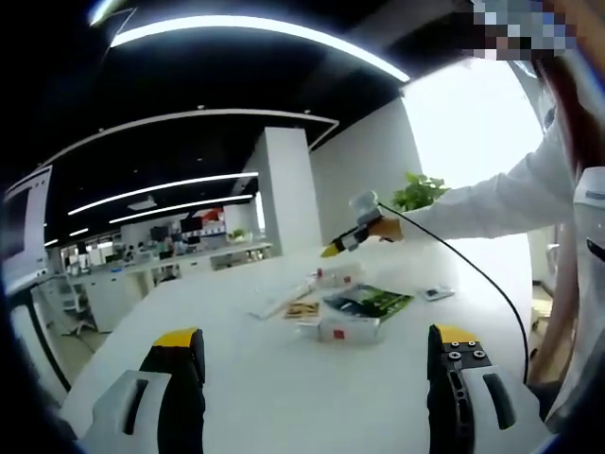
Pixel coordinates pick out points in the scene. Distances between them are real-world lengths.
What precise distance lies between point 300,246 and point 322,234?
0.779 metres

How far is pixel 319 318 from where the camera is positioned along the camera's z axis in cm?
32.7

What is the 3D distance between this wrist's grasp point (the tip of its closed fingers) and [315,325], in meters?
0.163

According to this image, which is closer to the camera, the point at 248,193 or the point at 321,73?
the point at 321,73

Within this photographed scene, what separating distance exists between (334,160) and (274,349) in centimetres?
316.5

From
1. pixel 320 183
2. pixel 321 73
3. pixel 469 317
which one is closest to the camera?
pixel 469 317

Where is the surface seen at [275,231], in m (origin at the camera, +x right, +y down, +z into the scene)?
(-0.503, -0.067, 2.893)

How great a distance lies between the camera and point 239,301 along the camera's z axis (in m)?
0.438

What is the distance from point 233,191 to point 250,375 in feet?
16.597

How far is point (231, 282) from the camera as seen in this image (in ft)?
2.051

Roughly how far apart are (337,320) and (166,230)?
16.314 ft

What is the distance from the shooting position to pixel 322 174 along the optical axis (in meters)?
3.338

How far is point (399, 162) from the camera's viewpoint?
84.86 inches

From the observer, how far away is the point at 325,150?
317.4 centimetres

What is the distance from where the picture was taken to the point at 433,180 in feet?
2.838

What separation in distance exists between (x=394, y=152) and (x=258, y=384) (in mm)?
2576

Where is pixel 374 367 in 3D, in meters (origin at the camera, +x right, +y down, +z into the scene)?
(0.073, 0.148, 0.181)

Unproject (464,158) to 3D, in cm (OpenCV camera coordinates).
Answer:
(162.3, -81.3, 152.1)

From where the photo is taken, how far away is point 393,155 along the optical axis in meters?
2.193

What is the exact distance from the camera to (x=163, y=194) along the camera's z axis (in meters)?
3.905

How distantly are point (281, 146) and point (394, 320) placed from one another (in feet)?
9.899

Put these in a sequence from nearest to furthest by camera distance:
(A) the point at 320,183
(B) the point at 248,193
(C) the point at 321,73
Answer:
1. (C) the point at 321,73
2. (A) the point at 320,183
3. (B) the point at 248,193

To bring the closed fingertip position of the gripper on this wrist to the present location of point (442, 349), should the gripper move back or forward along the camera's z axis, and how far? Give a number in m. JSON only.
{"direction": "back", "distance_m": 0.057}

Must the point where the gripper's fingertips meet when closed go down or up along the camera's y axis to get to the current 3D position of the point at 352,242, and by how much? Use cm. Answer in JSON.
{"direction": "up", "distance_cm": 3.4}

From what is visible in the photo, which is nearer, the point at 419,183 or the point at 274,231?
the point at 419,183

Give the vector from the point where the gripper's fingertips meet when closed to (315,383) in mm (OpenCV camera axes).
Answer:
(8, 107, 48)

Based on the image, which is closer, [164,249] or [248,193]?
[164,249]
